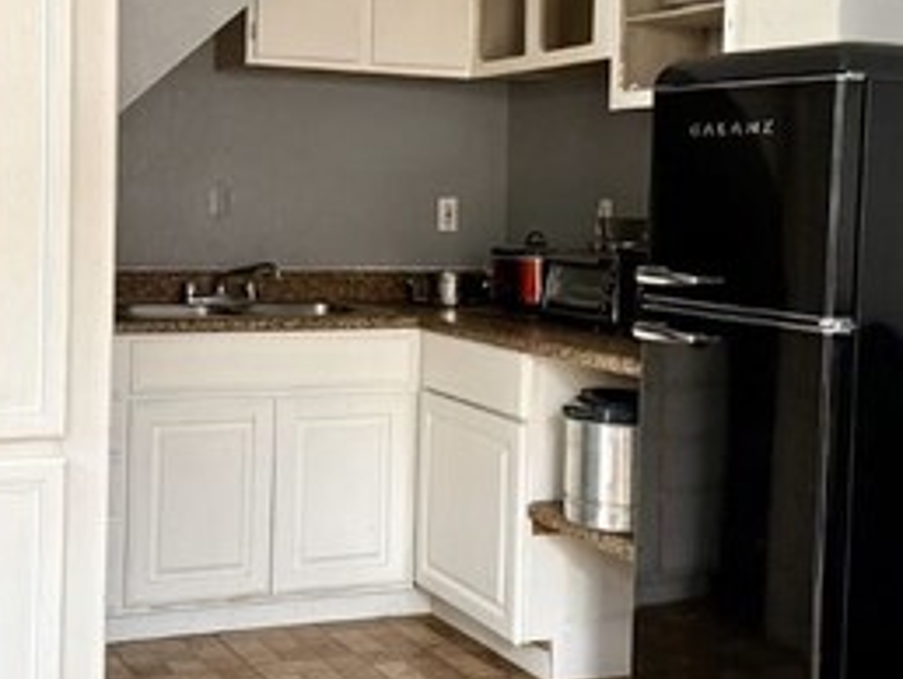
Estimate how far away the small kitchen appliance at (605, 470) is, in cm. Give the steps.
Endpoints: (602, 385), (594, 531)
Real span ≈ 34.8 cm
Span in pixels = √((602 − 594)² + (531 − 385)²) = 146 px
Focal length ≈ 1600 px
Depth = focal length × real span ÷ span in pixels = 1600 × 34.8 ÷ 146 = 381.4 cm
